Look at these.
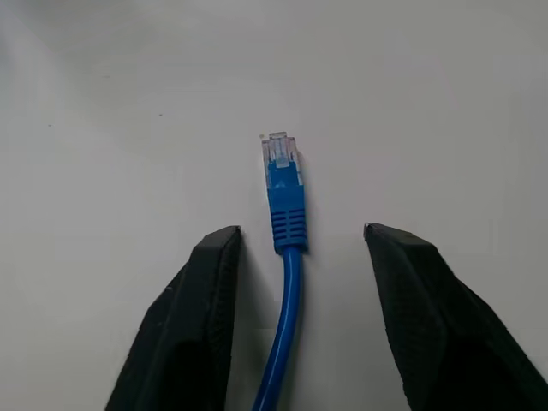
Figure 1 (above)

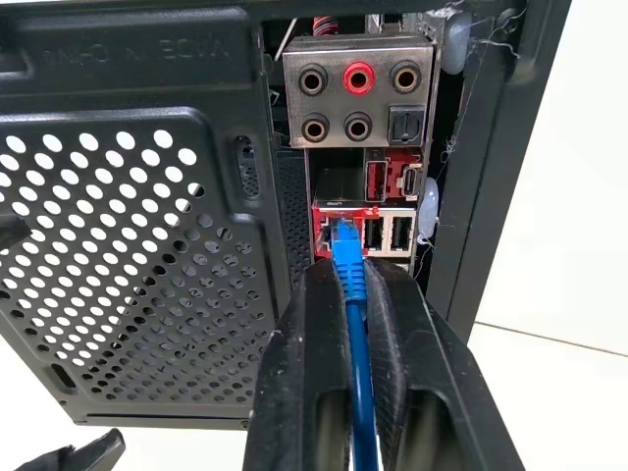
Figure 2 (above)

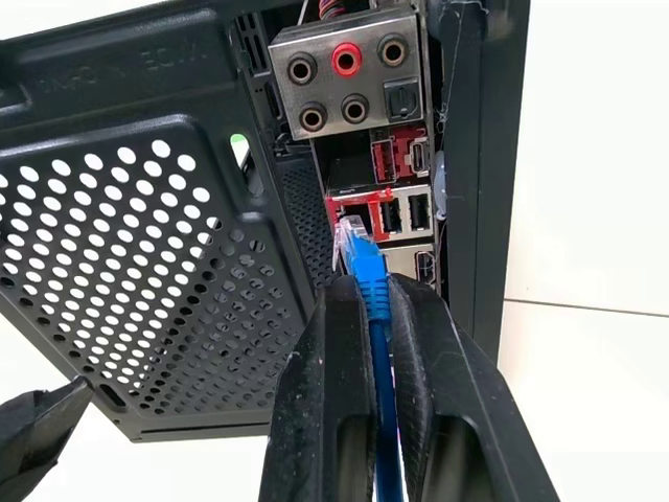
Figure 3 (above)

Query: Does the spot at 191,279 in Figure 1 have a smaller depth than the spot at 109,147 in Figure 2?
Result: yes
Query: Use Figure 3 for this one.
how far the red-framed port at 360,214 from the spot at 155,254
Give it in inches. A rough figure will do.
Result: 3
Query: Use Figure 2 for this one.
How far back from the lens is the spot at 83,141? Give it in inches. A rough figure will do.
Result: 4
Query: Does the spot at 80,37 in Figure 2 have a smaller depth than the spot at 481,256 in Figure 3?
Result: yes
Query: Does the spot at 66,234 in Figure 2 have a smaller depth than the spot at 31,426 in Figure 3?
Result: no
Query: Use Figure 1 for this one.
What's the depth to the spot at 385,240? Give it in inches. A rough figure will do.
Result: 3
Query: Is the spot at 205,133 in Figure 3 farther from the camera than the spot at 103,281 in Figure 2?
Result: no
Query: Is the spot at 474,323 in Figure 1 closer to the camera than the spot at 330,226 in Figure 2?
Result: yes
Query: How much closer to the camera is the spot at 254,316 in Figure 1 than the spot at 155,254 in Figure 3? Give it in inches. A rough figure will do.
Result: 2
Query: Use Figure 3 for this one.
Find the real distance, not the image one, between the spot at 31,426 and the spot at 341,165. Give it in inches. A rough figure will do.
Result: 4
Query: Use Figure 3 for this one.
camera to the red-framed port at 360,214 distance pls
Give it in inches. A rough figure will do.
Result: 5
